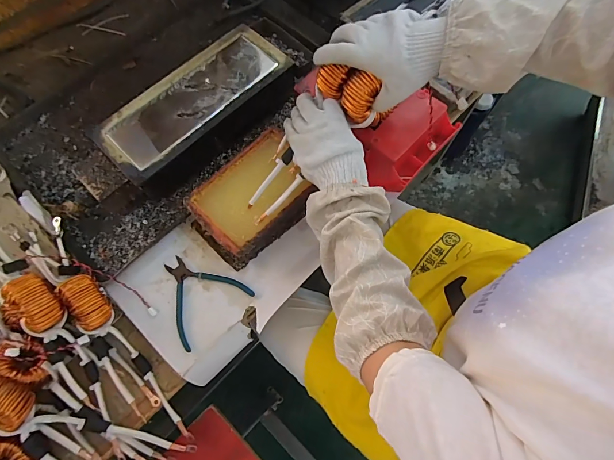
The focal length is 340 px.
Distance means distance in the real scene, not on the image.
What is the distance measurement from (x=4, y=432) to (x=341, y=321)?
0.46 meters

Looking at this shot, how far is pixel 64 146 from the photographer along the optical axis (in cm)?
64.3

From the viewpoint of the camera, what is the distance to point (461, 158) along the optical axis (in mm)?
1524

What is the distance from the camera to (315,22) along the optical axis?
0.77m

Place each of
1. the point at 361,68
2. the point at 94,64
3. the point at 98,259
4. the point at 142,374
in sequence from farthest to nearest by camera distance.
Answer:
the point at 94,64 → the point at 98,259 → the point at 142,374 → the point at 361,68

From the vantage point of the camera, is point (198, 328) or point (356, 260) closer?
point (356, 260)

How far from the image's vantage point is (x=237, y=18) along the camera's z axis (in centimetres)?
72.7

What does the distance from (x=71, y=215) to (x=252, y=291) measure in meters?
0.33

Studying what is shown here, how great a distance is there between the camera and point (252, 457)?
533mm

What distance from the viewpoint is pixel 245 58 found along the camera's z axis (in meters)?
0.60

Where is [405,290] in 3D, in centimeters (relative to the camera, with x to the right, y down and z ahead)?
(10.1, 6.2, 35.0)

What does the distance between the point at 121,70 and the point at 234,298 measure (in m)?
0.54

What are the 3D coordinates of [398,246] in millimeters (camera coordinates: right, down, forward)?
(160, 29, 595)

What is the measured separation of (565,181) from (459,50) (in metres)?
1.50

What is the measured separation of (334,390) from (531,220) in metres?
1.27

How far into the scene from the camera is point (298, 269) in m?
0.54

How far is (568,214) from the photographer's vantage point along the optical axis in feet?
4.65

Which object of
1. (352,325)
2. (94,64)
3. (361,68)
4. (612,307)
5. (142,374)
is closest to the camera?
(612,307)

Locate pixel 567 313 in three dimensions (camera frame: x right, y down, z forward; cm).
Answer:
(15.4, 4.9, 20.1)

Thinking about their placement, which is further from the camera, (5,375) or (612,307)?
(5,375)

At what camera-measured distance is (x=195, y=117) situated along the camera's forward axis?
1.849 feet

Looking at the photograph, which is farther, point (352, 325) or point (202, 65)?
point (202, 65)

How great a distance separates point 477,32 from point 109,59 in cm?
71.6
